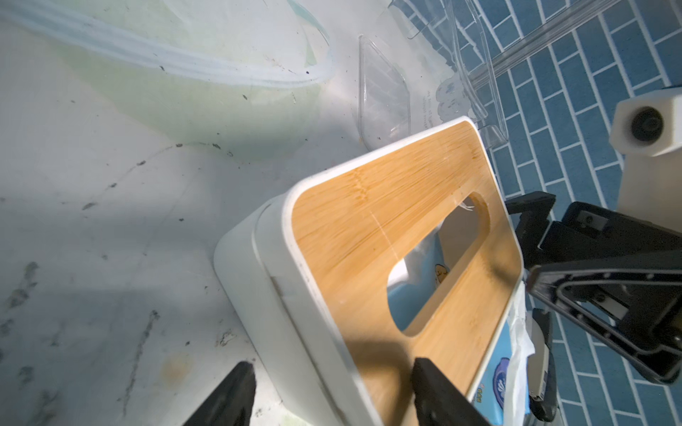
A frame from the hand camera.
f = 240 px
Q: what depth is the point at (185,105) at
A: 145 mm
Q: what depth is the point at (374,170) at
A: 105 mm
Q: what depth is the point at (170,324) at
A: 119 mm
